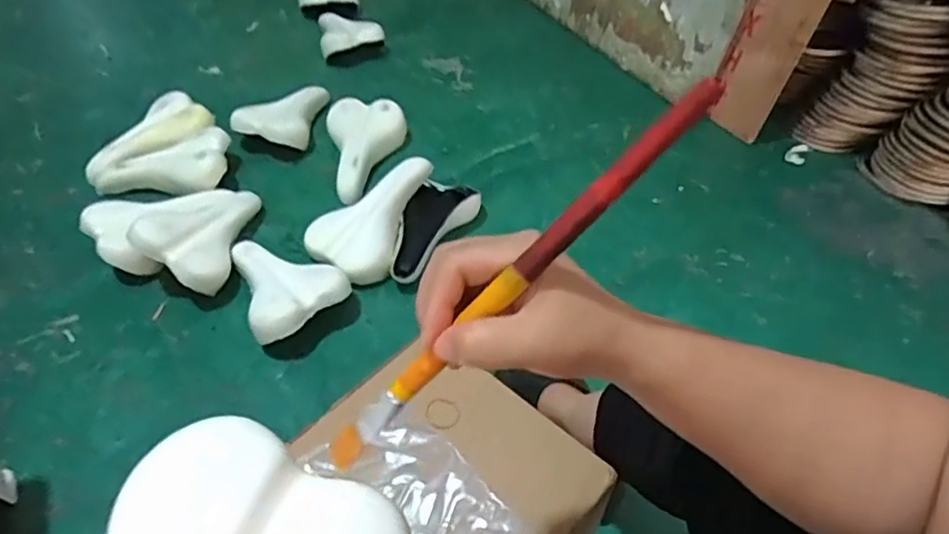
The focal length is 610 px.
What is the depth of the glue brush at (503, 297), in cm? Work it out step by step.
Edge pixels: (331, 463), (718, 78)
True size parallel to the image plane ~ 27.1 cm
Apparent size = sqrt((718 - 331)**2 + (463 - 78)**2) = 546 px
Distance from the camera = focal length * true size / apparent size = 610 * 27.1 / 546 = 30.3 cm
